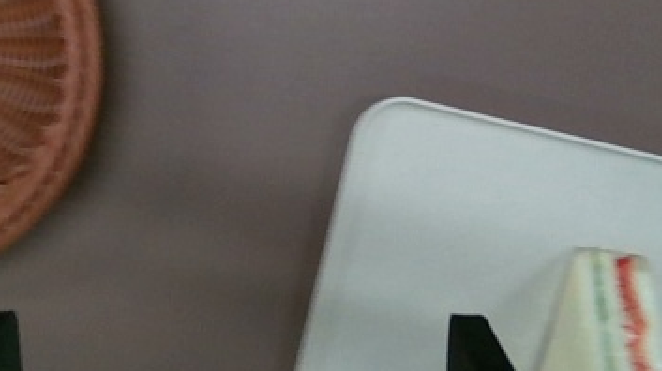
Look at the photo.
Gripper-to-sandwich alignment offset, please. Measure in inches. Number only. Positive means right and up.
(8.4, -6.2)
distance gripper fingertips→the cream tray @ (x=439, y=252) in inches? Number only.
14.3
i need the depth for the sandwich
Measure in inches. Number only.
17.9
